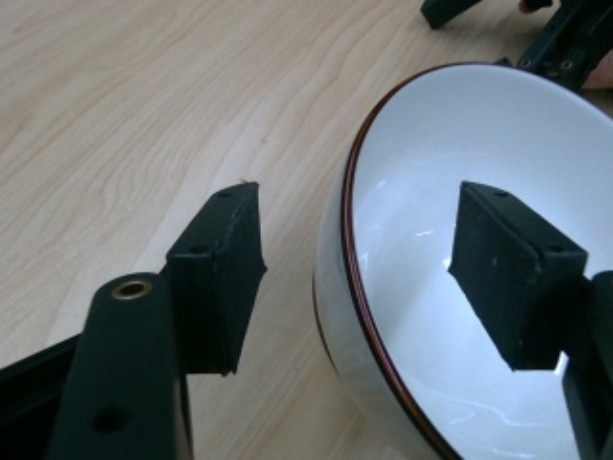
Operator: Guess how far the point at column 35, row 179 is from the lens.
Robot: Somewhere near 9.4 inches.
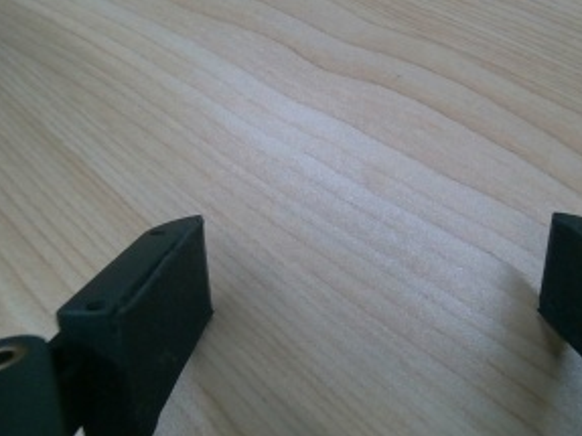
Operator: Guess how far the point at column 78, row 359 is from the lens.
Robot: Somewhere near 2.6 inches.
